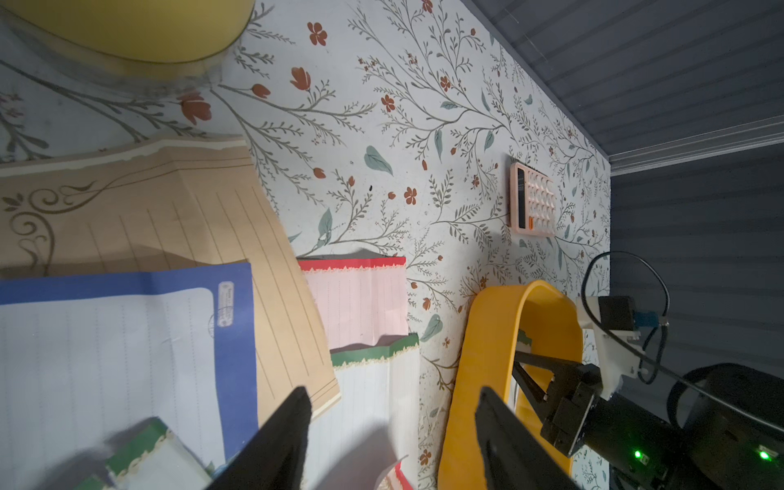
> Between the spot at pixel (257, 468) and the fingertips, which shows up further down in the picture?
the spot at pixel (257, 468)
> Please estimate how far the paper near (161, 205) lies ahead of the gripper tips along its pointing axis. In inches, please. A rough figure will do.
3
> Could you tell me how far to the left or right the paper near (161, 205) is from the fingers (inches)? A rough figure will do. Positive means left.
5
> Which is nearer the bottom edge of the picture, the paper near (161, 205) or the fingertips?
the fingertips
